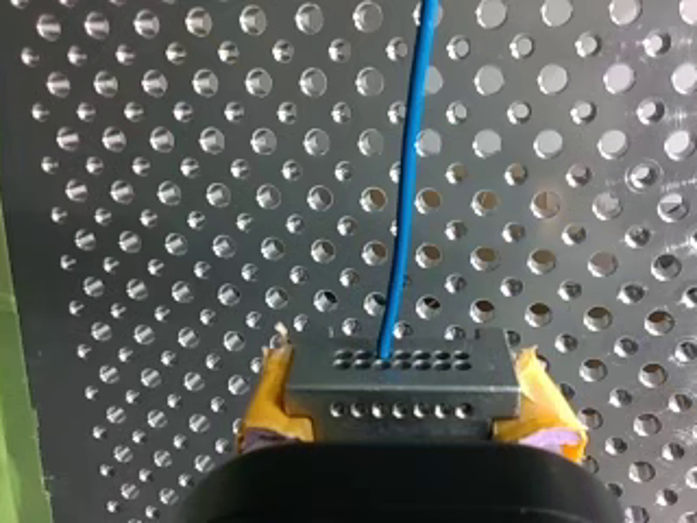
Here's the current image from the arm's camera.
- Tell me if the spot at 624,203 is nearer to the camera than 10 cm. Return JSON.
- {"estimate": false}
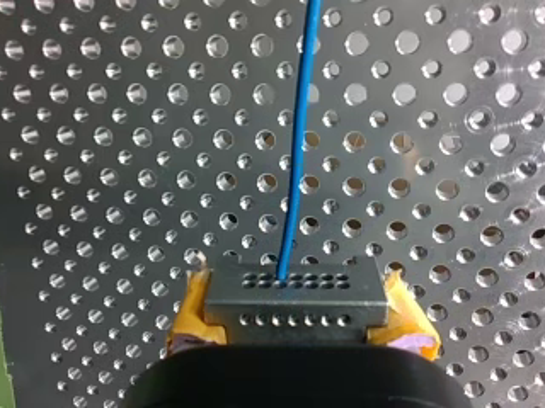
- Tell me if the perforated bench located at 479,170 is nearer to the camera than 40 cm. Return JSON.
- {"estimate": true}
